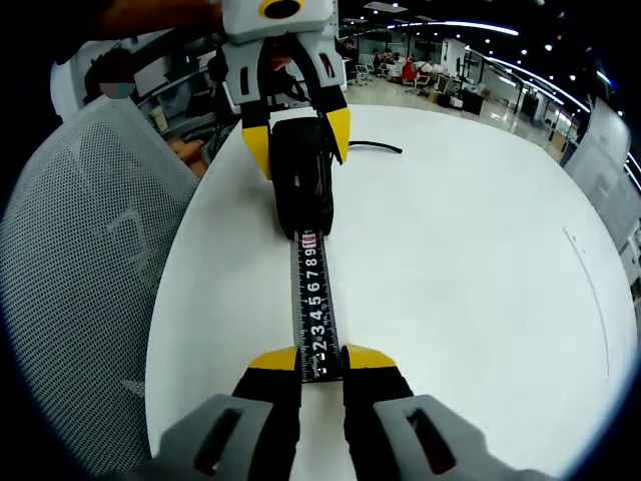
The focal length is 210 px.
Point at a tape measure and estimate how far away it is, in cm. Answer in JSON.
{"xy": [318, 346], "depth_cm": 11.3}
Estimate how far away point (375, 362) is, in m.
0.09
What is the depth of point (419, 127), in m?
0.35
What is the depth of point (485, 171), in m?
0.26
